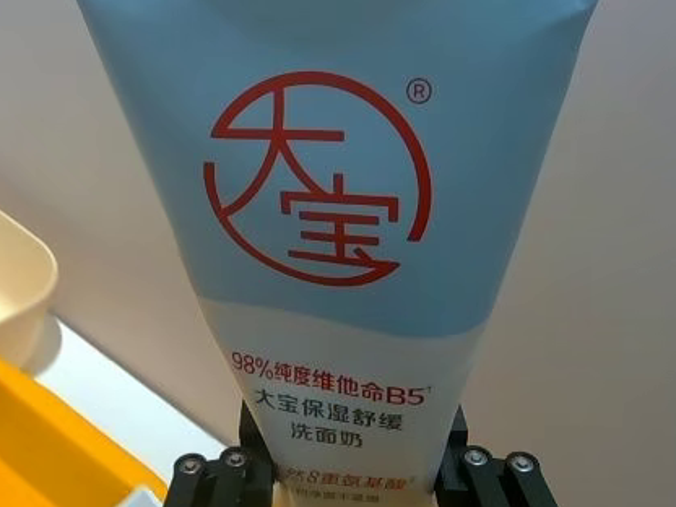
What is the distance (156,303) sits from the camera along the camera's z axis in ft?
1.483

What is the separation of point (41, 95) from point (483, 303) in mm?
409

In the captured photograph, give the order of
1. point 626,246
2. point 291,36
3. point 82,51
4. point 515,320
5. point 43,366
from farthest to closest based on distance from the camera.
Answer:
1. point 43,366
2. point 82,51
3. point 515,320
4. point 626,246
5. point 291,36

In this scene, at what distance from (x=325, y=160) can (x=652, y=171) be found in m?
0.224

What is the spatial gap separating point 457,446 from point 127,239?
0.345 m

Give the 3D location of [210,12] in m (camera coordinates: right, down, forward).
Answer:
(-0.018, -0.033, 0.089)

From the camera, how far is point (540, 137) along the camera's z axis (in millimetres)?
98

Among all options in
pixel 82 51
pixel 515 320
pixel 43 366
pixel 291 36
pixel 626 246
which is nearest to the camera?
pixel 291 36

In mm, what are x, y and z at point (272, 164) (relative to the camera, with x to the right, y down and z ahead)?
(-10, -14, 102)

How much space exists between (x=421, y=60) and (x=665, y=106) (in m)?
0.216

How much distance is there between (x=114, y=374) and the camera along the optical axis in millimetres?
479

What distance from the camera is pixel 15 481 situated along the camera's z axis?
14.85 inches

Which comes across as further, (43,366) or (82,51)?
(43,366)

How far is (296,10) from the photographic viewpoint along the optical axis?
0.292 feet

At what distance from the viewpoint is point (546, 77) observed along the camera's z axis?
9.3 centimetres

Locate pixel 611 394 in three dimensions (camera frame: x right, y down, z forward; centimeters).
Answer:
(13.6, 7.0, 31.9)

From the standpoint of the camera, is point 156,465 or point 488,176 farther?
point 156,465

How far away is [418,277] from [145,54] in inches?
2.21

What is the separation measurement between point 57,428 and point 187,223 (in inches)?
11.26

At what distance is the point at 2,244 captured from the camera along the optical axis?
0.461 meters

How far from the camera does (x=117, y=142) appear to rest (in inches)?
16.39

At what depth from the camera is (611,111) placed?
10.89 inches

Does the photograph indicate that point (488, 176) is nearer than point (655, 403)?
Yes
